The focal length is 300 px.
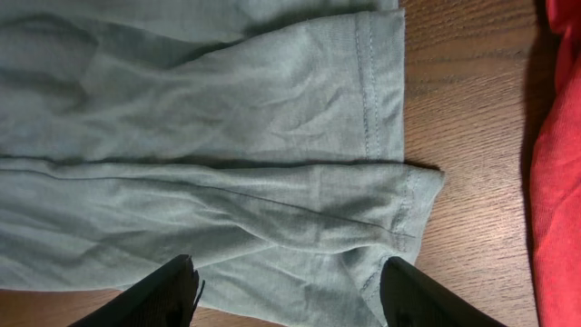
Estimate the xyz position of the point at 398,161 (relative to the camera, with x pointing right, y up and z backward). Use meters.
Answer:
(0.063, 0.001, -0.168)

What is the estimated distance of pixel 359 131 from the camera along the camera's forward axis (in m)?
0.165

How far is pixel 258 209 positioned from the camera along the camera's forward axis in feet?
0.598

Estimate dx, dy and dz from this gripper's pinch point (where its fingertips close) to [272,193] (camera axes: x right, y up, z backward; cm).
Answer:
(-0.9, 1.6, -8.7)

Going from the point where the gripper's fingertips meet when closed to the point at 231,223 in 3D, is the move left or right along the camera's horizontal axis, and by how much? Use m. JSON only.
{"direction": "left", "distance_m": 0.036}

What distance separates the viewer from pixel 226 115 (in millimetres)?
173

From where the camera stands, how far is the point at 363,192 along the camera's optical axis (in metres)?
0.172

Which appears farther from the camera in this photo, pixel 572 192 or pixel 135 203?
pixel 135 203

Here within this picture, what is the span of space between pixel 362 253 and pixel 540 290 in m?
0.113

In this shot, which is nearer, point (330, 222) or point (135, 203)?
point (330, 222)

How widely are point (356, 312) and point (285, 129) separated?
12.3cm

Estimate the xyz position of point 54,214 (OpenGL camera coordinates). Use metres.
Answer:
(-0.167, -0.037, -0.208)

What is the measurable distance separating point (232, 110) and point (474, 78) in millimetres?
131

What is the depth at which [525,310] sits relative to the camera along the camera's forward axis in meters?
0.184

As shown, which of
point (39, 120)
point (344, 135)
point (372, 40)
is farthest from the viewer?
point (39, 120)

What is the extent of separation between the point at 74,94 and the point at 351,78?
16.8cm

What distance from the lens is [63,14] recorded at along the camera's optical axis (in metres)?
0.169

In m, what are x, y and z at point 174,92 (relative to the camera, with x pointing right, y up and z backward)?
(-0.067, 0.042, -0.173)

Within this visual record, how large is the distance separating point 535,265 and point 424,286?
6.10 inches

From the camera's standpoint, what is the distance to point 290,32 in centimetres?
14.3

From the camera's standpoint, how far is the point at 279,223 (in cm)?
17.9

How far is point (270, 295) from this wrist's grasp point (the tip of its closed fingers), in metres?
0.117

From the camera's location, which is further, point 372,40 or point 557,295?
point 557,295

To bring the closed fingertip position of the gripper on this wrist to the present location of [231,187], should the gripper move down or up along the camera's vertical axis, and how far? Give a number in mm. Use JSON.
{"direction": "up", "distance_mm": 19}

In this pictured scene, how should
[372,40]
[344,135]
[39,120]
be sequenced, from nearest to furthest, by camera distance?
[372,40] → [344,135] → [39,120]

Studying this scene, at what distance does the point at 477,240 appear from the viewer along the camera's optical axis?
0.176 meters

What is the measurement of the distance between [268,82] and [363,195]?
85 mm
